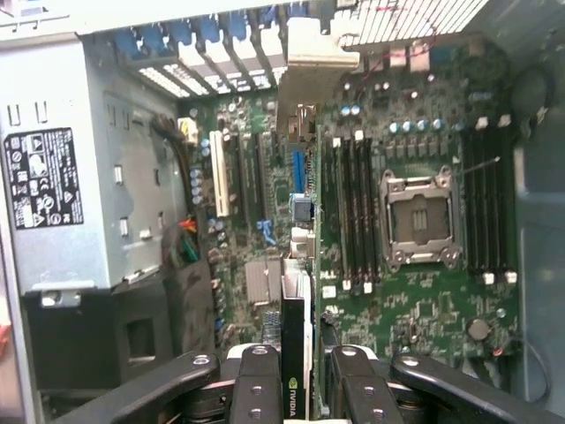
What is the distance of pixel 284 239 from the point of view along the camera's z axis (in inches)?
14.27

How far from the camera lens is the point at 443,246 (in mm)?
342

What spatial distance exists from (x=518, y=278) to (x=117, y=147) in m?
0.378

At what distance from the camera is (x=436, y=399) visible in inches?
3.70

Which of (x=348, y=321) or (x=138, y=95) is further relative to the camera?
(x=348, y=321)

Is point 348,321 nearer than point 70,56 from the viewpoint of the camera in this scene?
No

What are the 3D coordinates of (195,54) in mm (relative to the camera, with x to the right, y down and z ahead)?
(-64, -120, 255)

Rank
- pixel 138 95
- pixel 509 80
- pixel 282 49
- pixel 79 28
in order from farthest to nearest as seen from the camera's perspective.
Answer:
pixel 509 80 → pixel 138 95 → pixel 282 49 → pixel 79 28

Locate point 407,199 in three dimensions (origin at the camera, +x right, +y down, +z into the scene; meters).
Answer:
(0.124, -0.017, 0.341)

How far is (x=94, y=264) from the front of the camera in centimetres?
23.1

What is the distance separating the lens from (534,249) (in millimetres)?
313

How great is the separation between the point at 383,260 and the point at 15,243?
0.310 metres

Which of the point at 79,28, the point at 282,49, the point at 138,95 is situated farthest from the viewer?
the point at 138,95

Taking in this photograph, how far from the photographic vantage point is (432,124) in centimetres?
33.8

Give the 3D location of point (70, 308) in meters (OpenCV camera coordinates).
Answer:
(-0.143, 0.063, 0.233)

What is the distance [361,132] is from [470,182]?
4.68 inches

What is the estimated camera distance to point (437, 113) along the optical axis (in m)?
0.337

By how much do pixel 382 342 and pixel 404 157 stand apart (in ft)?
0.624

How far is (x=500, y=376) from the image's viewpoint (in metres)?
0.361

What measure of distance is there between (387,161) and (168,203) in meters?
0.218

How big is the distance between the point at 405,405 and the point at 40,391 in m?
0.259

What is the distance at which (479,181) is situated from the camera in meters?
0.336

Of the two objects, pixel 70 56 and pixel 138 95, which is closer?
pixel 70 56
